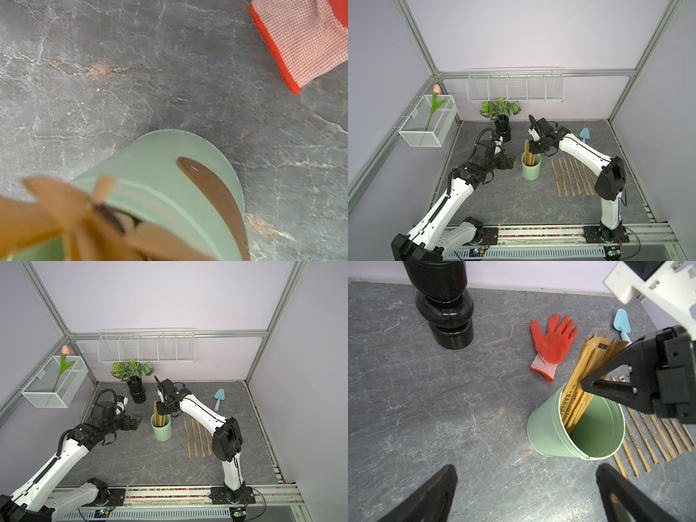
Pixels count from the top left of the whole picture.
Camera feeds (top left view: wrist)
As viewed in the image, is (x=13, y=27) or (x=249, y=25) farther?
(x=13, y=27)

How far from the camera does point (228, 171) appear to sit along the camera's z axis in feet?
0.79

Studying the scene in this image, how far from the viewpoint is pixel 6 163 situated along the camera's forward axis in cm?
28.8

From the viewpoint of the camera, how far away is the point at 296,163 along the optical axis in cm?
24.5

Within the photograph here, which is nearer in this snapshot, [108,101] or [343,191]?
[343,191]

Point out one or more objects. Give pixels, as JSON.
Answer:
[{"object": "mint-green cup", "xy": [155, 168]}]

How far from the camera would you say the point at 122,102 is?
0.26m

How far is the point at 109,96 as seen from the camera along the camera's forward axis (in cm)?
26.2

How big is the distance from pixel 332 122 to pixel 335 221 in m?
0.06

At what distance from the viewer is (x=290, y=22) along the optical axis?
0.22m

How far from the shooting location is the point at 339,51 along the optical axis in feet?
0.74

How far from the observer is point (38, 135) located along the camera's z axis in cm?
27.8

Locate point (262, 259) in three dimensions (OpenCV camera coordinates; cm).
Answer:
(6.0, 8.5, 25.8)

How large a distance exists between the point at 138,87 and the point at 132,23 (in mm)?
49

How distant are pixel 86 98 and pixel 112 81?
0.03 m

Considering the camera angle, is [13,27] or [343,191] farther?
[13,27]

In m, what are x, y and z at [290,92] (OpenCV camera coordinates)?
(0.079, -0.026, 0.239)

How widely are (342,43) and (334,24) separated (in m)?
0.01
